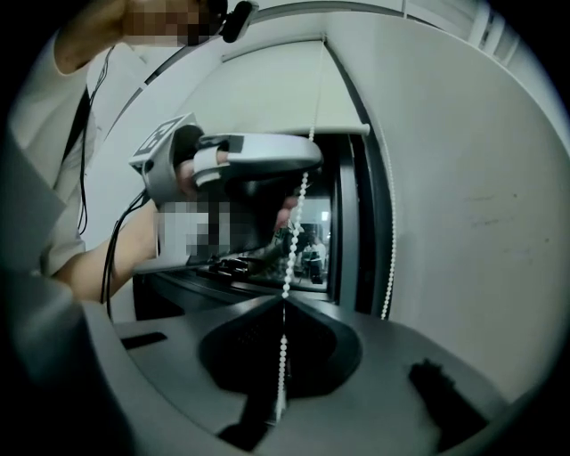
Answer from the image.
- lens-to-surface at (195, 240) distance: 10.6 cm
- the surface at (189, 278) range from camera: 31.8 cm
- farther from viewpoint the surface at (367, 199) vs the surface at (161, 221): The surface at (367, 199)
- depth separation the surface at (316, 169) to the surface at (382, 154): 8.7 cm
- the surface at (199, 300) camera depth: 29.2 cm
